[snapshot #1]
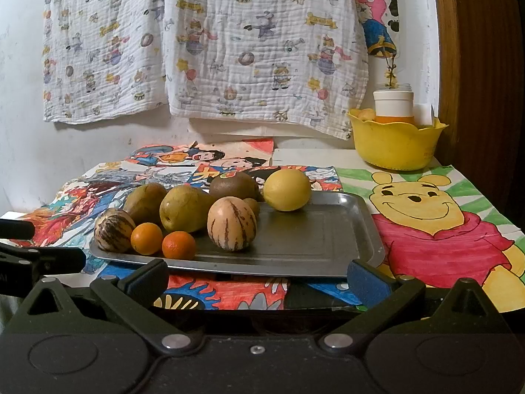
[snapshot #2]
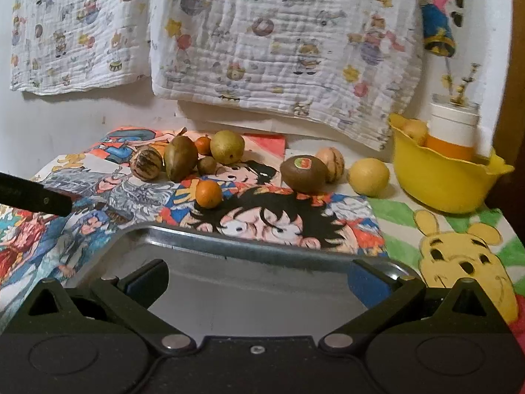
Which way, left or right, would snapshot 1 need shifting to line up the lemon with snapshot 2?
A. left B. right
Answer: B
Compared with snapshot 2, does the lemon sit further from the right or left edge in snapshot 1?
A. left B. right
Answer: B
